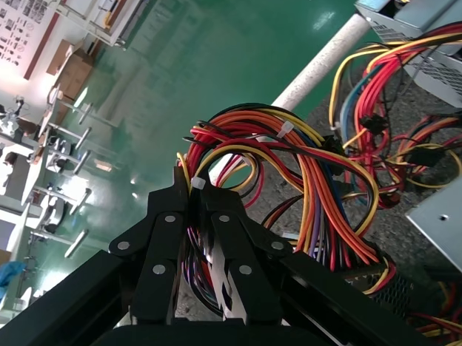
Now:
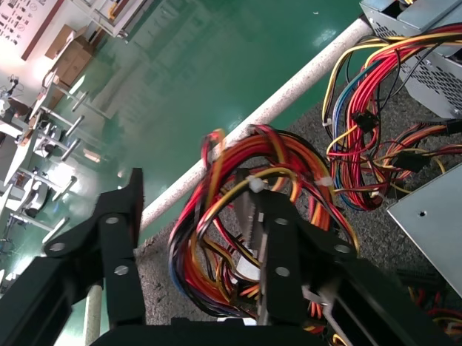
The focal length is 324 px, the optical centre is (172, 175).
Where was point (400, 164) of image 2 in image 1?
[414, 160]
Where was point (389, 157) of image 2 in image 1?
[402, 154]
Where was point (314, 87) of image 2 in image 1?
[318, 86]
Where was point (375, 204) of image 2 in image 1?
[394, 201]
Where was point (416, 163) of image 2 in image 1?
[431, 157]
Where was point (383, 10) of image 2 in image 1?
[380, 10]
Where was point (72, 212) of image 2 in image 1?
[90, 224]
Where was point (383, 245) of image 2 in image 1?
[407, 240]
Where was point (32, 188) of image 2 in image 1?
[49, 204]
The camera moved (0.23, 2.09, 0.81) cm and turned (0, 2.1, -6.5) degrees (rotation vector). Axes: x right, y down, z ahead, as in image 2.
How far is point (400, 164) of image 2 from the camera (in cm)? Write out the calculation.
Match in image 1: (414, 160)
Lens distortion: small
With the camera's turn undone = (414, 160) rotated by (0, -2.1, 6.5) degrees = (396, 187)
Shift in y = 187 - 164 = 23 px
Pixels from centre = 187 - 175 = 12 px
Depth = (focal length * move down - pixels from centre * move ahead) / shift = (324 * 2.09 - 12 * 0.81) / 23 = (677.16 - 9.72) / 23 = 667.44 / 23 = 29.0 cm
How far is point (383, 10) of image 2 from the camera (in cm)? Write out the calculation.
Match in image 1: (380, 10)
Lens distortion: small
With the camera's turn undone = (380, 10) rotated by (0, -2.1, 6.5) degrees = (380, 37)
Shift in y = 37 - 10 = 27 px
Pixels from centre = 37 - 175 = -138 px
Depth = (focal length * move down - pixels from centre * move ahead) / shift = (324 * 2.09 - (-138) * 0.81) / 27 = (677.16 - (-111.78)) / 27 = 788.94 / 27 = 29.2 cm
